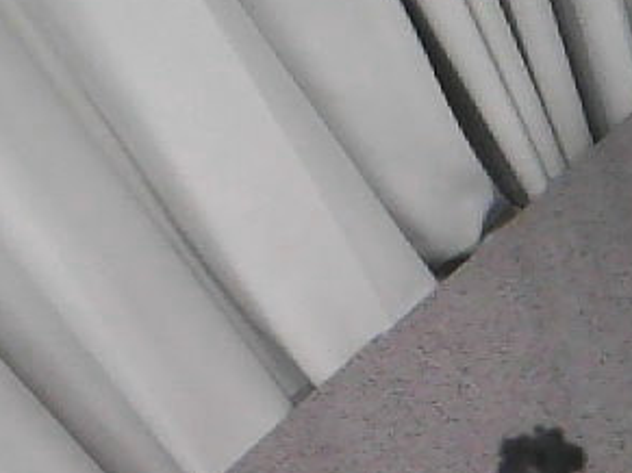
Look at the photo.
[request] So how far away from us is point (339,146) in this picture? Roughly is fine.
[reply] I'd estimate 74 centimetres.
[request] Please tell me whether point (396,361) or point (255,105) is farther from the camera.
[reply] Farther: point (396,361)
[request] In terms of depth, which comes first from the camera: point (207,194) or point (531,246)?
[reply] The nearer one is point (207,194).
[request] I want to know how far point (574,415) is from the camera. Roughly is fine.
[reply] 69 centimetres from the camera.
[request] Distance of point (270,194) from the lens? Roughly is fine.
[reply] Looks like 71 centimetres.
